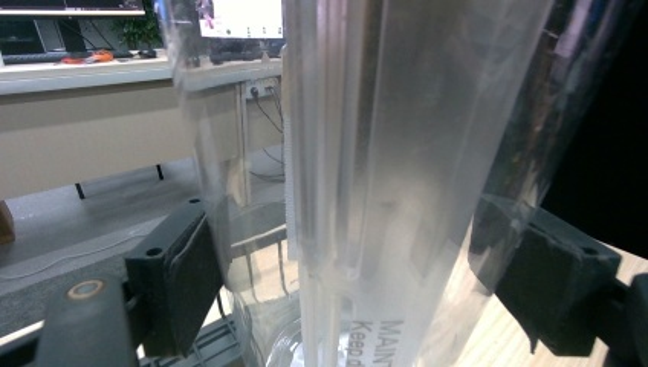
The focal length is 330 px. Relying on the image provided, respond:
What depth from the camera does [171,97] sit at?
1366mm

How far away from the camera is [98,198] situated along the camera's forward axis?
5.898 feet

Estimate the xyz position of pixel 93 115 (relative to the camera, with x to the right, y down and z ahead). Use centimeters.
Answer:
(-85.8, -25.5, 122.7)

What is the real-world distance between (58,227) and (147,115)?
0.754 metres

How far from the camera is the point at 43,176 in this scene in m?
1.216

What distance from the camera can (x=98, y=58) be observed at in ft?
4.142

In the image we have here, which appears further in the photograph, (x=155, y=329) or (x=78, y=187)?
(x=78, y=187)

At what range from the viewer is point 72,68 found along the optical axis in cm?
113.5

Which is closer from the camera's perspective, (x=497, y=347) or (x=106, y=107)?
(x=497, y=347)

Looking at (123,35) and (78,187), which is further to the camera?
(123,35)

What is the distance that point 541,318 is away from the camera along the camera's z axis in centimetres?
7.3

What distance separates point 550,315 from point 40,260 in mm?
1784

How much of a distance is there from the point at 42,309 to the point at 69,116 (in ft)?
2.222

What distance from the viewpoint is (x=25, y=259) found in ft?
4.437

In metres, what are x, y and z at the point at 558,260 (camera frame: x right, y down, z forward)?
(0.049, 0.016, 0.069)

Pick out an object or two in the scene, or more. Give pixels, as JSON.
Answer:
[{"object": "transparent container", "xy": [398, 176]}]

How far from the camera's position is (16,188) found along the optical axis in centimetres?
118.3

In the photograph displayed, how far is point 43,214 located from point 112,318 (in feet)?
6.921
